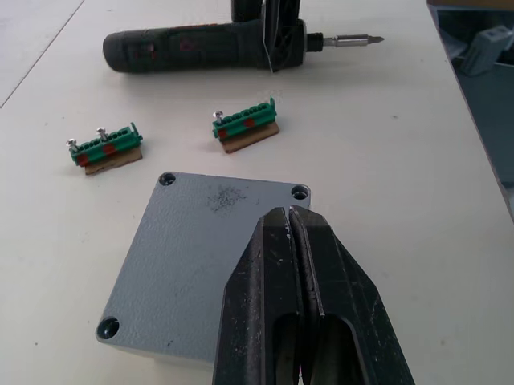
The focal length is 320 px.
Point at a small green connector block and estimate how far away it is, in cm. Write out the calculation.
Location: (259, 115)
Edges: (213, 134), (274, 109)
Apparent span = √((274 - 213)² + (134 - 109)²) = 66 px
True span ≈ 4.8 cm
Depth = focal length × true span / apparent span = 320 × 4.8 / 66 = 23.3 cm
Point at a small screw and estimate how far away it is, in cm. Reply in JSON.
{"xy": [100, 130], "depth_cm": 21.7}
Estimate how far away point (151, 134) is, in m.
0.245
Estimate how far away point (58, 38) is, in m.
0.344
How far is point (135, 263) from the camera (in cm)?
12.8
